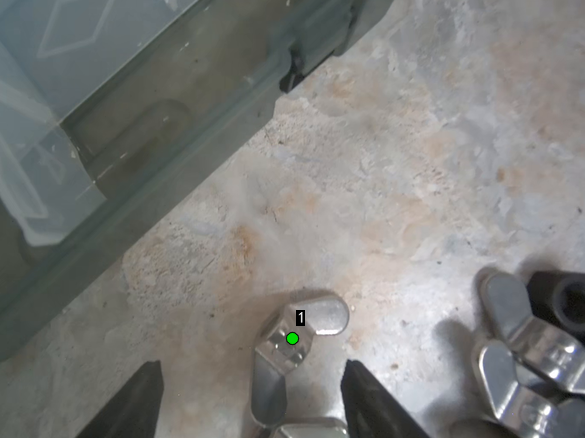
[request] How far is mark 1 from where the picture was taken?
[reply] 112 millimeters
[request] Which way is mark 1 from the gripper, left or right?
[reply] right
